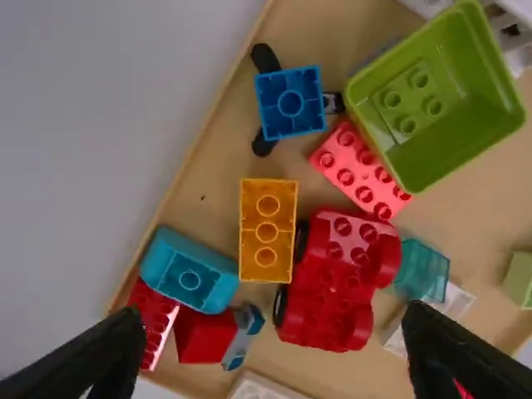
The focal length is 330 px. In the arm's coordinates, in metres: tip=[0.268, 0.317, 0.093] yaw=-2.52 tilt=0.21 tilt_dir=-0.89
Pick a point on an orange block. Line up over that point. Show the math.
Orange block: at (268, 230)
Going straight down, the gripper lands at: (276, 219)
Error right in the picture ≈ -0.005 m
Error up in the picture ≈ -0.009 m
Picture right, in the arm's axes = (cos(yaw), sin(yaw)) = (cos(-2.52), sin(-2.52)) = (-0.813, -0.582)
Picture up, in the arm's axes = (-sin(yaw), cos(yaw)) = (0.582, -0.813)
Move = error right * picture right + error up * picture up = -0.005 * (-0.813, -0.582) + (-0.009) * (0.582, -0.813) = (-0.001, 0.010) m
New position = tip + move = (0.268, 0.317) + (-0.001, 0.010) = (0.267, 0.327) m
Distance to move = sqrt((-0.001)^2 + 0.010^2) = 0.010 m
Lined up to begin with (within 0.02 m)? 0.010 < 0.02, so yes
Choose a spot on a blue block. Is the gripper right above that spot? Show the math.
Blue block: at (291, 103)
Going straight down, the gripper lands at: (276, 219)
Error right in the picture ≈ 0.008 m
Error up in the picture ≈ 0.064 m
Picture right, in the arm's axes = (cos(yaw), sin(yaw)) = (cos(-2.52), sin(-2.52)) = (-0.813, -0.582)
Picture up, in the arm's axes = (-sin(yaw), cos(yaw)) = (0.582, -0.813)
Move = error right * picture right + error up * picture up = 0.008 * (-0.813, -0.582) + 0.064 * (0.582, -0.813) = (0.031, -0.057) m
New position = tip + move = (0.268, 0.317) + (0.031, -0.057) = (0.299, 0.260) m
Distance to move = sqrt(0.031^2 + (-0.057)^2) = 0.065 m
Lined up (within 0.02 m)? 0.065 >= 0.02, so no
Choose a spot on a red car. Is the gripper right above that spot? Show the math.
Red car: at (332, 283)
Going straight down, the gripper lands at: (276, 219)
Error right in the picture ≈ 0.035 m
Error up in the picture ≈ -0.044 m
Picture right, in the arm's axes = (cos(yaw), sin(yaw)) = (cos(-2.52), sin(-2.52)) = (-0.813, -0.582)
Picture up, in the arm's axes = (-sin(yaw), cos(yaw)) = (0.582, -0.813)
Move = error right * picture right + error up * picture up = 0.035 * (-0.813, -0.582) + (-0.044) * (0.582, -0.813) = (-0.054, 0.015) m
New position = tip + move = (0.268, 0.317) + (-0.054, 0.015) = (0.214, 0.332) m
Distance to move = sqrt((-0.054)^2 + 0.015^2) = 0.056 m
Lined up (within 0.02 m)? 0.056 >= 0.02, so no
